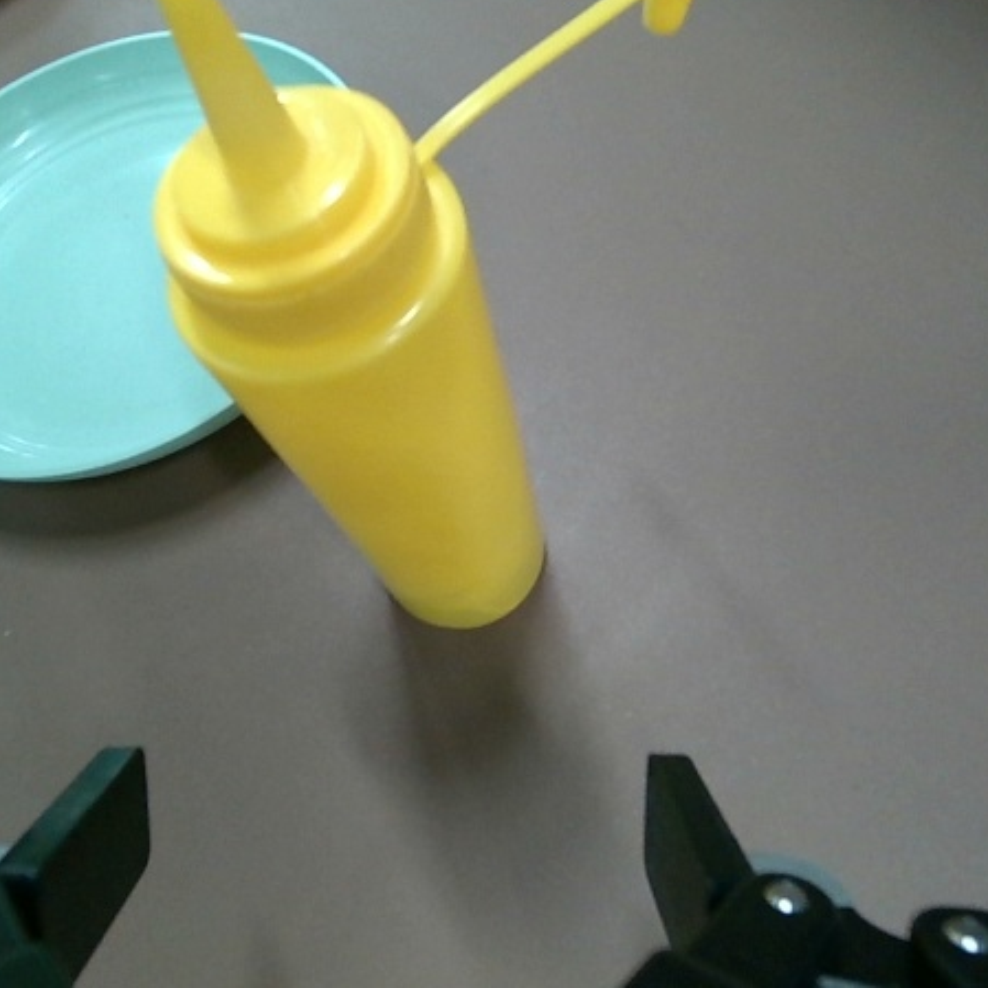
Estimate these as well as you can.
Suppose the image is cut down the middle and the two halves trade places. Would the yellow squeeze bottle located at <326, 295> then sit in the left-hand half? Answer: No.
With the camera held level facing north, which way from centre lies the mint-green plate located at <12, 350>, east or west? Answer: West.
